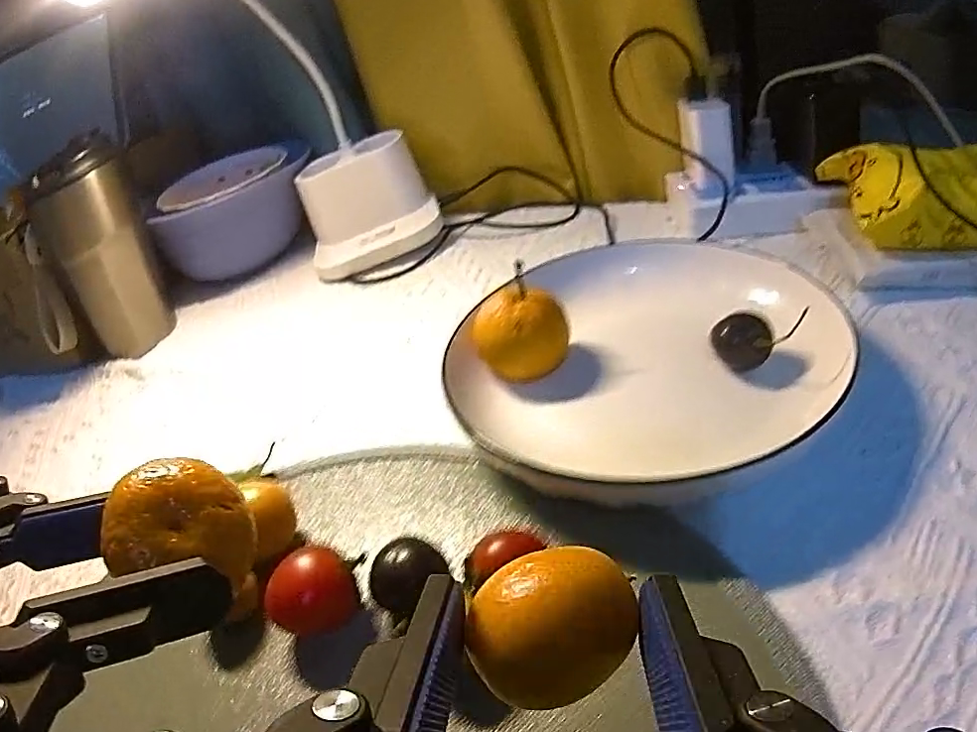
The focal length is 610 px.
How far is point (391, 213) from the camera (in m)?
0.439
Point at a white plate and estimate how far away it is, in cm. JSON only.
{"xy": [643, 415], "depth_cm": 25.3}
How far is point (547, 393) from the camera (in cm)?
27.4
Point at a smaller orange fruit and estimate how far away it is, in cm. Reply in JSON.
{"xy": [516, 329], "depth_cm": 26.4}
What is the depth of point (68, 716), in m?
0.174
